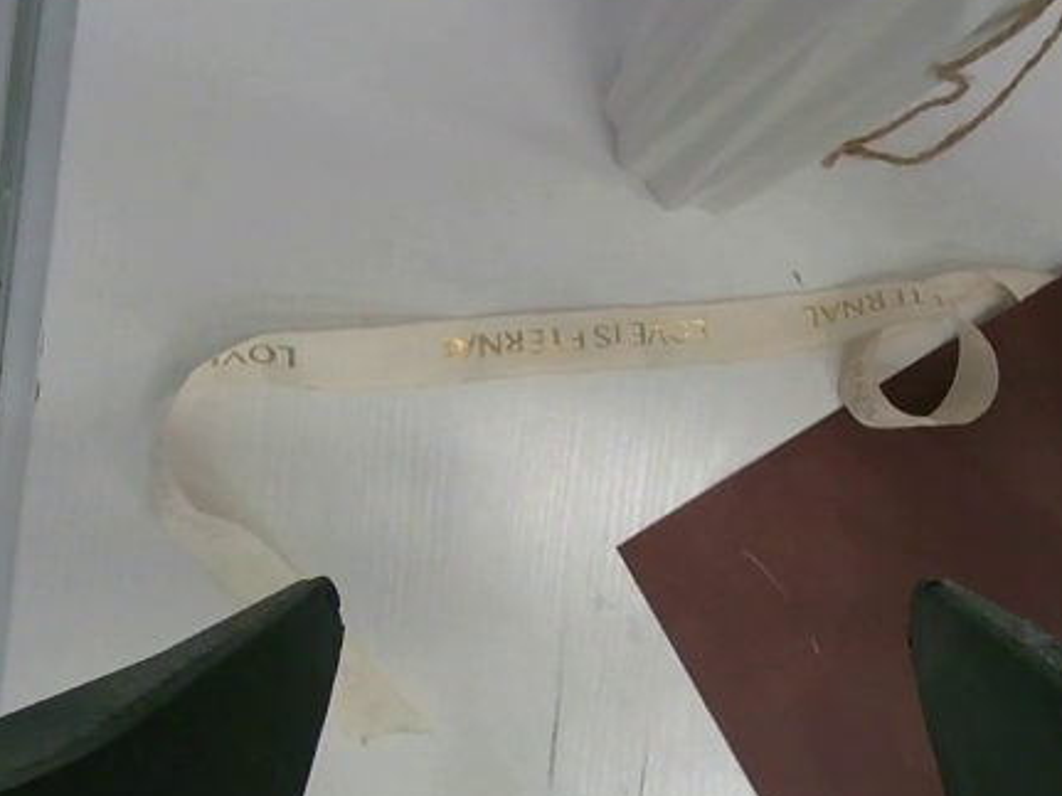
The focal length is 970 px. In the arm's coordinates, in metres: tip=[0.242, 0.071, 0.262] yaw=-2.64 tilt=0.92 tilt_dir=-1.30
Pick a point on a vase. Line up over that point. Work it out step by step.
Vase: pixel (809, 18)
Going straight down, the gripper lands at: (451, 531)
Error right in the image ≈ 0.074 m
Error up in the image ≈ 0.139 m
Image right, in the arm's axes = (cos(yaw), sin(yaw)) = (cos(-2.64), sin(-2.64)) = (-0.877, -0.481)
Image up, in the arm's axes = (-sin(yaw), cos(yaw)) = (0.481, -0.877)
Move = error right × image right + error up × image up = 0.074 × (-0.877, -0.481) + 0.139 × (0.481, -0.877) = (0.002, -0.157) m
Goal = tip + move = (0.242, 0.071) + (0.002, -0.157) = (0.244, -0.086) m
Distance to move = √(0.002² + (-0.157)²) = 0.157 m
Lined up before the move (within 0.02 m)? 0.157 ≥ 0.02, so no
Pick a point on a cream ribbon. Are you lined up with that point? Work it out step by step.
Cream ribbon: pixel (858, 316)
Going straight down, the gripper lands at: (451, 531)
Error right in the image ≈ 0.178 m
Error up in the image ≈ 0.094 m
Image right, in the arm's axes = (cos(yaw), sin(yaw)) = (cos(-2.64), sin(-2.64)) = (-0.877, -0.481)
Image up, in the arm's axes = (-sin(yaw), cos(yaw)) = (0.481, -0.877)
Move = error right × image right + error up × image up = 0.178 × (-0.877, -0.481) + 0.094 × (0.481, -0.877) = (-0.111, -0.168) m
Goal = tip + move = (0.242, 0.071) + (-0.111, -0.168) = (0.131, -0.097) m
Distance to move = √((-0.111)² + (-0.168)²) = 0.201 m
Lined up (within 0.02 m)? 0.201 ≥ 0.02, so no
